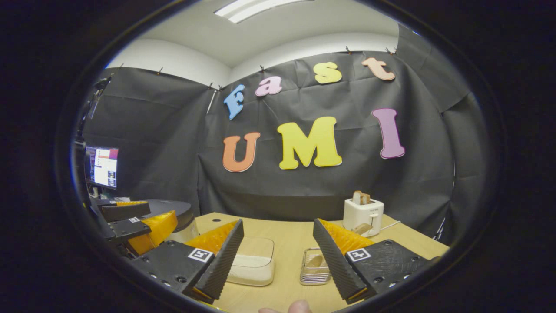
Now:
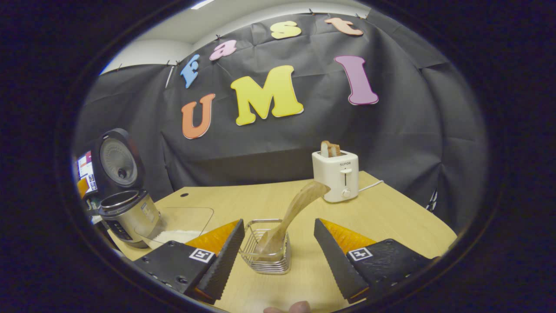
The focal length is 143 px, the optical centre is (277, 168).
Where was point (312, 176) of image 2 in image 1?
[341, 218]
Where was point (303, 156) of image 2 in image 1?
[336, 201]
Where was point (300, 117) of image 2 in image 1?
[338, 168]
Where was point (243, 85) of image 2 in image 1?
[289, 131]
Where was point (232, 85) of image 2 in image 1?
[278, 129]
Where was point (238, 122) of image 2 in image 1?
[281, 166]
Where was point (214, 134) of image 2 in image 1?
[256, 172]
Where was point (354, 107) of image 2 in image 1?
[384, 160]
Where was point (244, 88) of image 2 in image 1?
[290, 134]
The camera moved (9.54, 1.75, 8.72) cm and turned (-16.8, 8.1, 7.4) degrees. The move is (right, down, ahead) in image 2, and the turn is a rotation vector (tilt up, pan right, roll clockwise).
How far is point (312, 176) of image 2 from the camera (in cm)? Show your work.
In image 1: (341, 218)
Lens distortion: too large to triangulate
Estimated depth ≈ 68.1 cm
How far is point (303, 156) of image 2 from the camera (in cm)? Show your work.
In image 1: (336, 201)
Lens distortion: too large to triangulate
Estimated depth ≈ 64.7 cm
